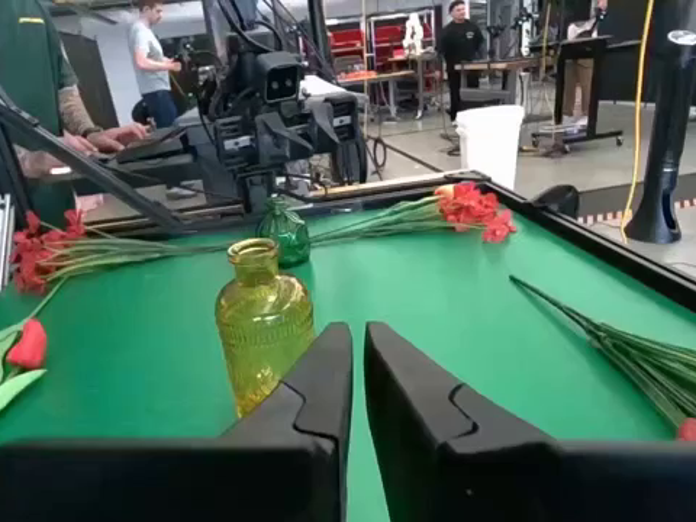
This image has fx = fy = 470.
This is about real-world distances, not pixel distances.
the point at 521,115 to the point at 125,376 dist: 3.817 metres
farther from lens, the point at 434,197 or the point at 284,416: the point at 434,197
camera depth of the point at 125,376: 0.394 metres
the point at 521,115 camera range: 3.689 metres
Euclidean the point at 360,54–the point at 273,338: 5.978 metres
